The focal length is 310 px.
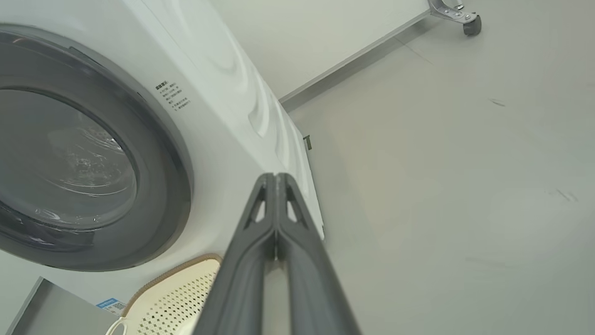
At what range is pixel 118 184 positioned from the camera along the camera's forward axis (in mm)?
559

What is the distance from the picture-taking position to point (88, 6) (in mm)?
358

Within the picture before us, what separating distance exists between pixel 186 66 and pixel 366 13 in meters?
0.767

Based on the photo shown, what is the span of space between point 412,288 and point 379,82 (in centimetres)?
71.6

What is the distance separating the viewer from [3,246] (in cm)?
51.5

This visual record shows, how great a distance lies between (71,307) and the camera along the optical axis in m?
0.992

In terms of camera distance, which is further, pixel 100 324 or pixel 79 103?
pixel 100 324

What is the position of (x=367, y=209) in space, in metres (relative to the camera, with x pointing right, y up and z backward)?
(0.154, -0.094, -0.706)

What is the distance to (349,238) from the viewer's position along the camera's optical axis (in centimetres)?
67.3

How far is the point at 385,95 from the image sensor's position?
3.248 feet

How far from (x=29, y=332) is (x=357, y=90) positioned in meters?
1.498

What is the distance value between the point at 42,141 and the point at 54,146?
1.9 centimetres

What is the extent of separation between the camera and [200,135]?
18.82 inches

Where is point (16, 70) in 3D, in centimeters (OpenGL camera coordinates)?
(-37.5, 13.1, -37.0)

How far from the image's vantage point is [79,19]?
1.194 feet

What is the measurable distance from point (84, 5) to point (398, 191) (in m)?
0.646

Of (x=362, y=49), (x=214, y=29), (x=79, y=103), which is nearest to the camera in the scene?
(x=79, y=103)

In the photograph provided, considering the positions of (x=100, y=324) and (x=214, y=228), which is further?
(x=100, y=324)

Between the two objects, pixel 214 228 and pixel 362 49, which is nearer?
pixel 214 228

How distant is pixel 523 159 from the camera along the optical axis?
0.608 meters

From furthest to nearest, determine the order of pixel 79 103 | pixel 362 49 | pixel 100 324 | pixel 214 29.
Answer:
pixel 362 49 > pixel 100 324 > pixel 214 29 > pixel 79 103

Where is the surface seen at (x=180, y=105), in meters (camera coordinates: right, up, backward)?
(-0.175, 0.093, -0.447)

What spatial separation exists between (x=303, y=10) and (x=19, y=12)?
780 millimetres
